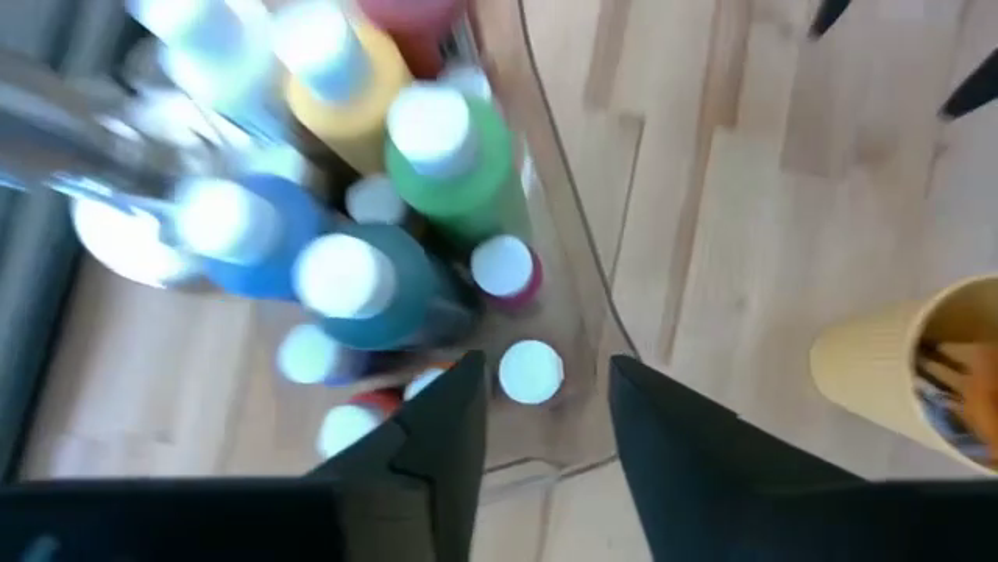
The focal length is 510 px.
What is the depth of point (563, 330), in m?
0.318
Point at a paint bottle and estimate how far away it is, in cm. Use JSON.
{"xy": [452, 172], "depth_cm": 18.3}
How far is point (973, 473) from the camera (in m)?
0.287
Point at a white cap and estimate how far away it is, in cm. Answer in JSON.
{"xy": [532, 367], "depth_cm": 21.5}
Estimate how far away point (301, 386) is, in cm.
33.0
